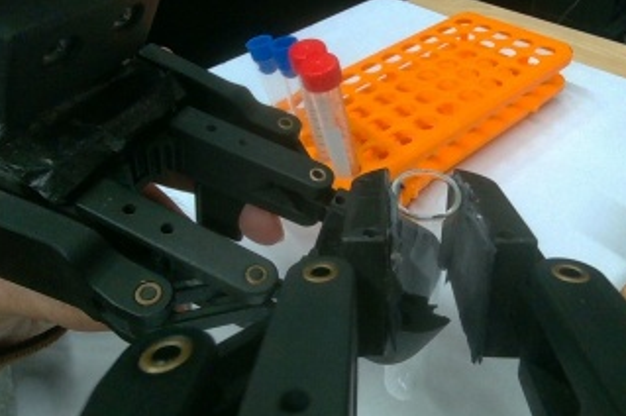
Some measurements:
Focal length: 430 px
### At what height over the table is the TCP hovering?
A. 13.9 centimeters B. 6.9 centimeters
A

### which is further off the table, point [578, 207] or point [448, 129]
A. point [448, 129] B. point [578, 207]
A

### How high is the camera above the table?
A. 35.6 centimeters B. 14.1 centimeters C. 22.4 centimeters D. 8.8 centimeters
C

